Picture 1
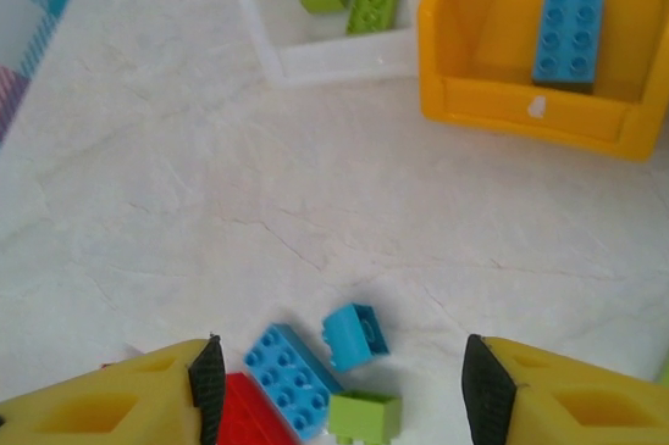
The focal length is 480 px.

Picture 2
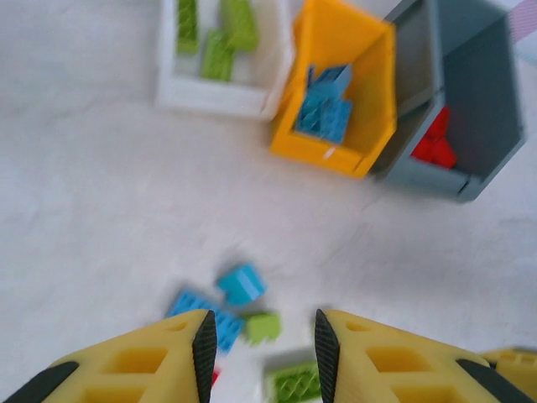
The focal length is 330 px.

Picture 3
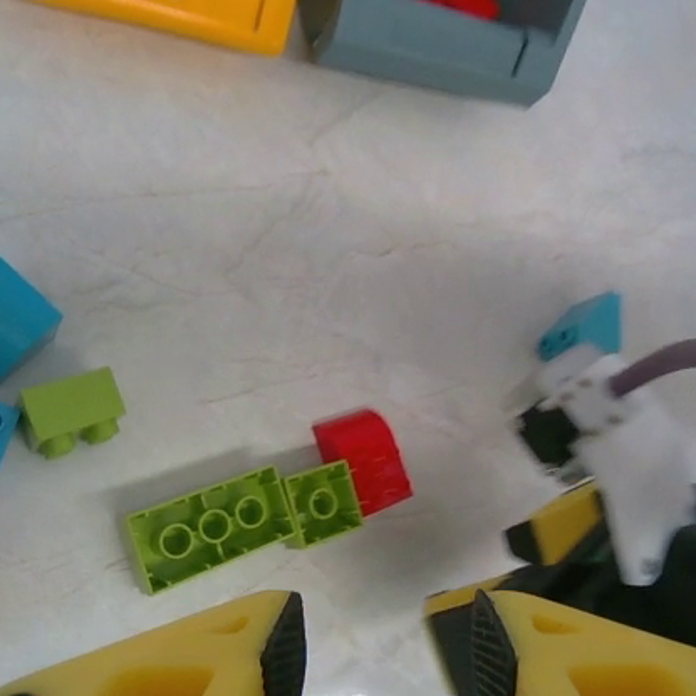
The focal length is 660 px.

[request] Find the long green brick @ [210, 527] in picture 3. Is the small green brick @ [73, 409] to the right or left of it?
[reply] Left.
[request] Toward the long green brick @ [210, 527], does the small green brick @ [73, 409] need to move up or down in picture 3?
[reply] Down.
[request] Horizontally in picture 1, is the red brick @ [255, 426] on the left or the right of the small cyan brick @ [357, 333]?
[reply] Left.
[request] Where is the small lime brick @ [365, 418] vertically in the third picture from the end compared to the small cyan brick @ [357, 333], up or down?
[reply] Down.
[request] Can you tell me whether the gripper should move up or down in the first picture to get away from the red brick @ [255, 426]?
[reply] Up.
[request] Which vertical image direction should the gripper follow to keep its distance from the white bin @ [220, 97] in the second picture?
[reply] Down.
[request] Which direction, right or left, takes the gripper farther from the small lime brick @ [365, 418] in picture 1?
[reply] Left.
